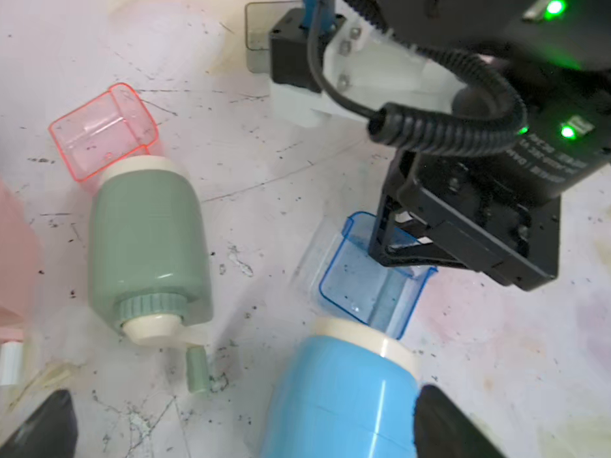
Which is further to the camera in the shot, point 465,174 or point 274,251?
point 274,251

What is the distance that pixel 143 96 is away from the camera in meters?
0.32

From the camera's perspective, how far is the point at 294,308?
277mm

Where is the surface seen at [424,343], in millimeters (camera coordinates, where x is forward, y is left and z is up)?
(282, -67, -61)

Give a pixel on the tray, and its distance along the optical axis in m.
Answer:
(362, 285), 0.289 m

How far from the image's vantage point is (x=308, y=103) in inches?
8.37

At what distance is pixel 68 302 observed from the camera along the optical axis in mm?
257

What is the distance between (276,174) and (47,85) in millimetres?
193

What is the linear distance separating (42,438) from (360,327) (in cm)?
13.7

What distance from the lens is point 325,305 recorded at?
0.922ft

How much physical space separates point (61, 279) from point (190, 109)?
0.14 meters

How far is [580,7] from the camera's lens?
0.326 ft

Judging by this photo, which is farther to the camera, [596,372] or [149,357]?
[596,372]

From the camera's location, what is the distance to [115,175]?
0.671 ft

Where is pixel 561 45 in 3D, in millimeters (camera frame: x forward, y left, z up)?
(110, -61, 42)

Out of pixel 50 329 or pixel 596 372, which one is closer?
pixel 50 329

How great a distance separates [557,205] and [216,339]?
18.5 centimetres

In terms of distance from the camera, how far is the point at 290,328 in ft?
0.89
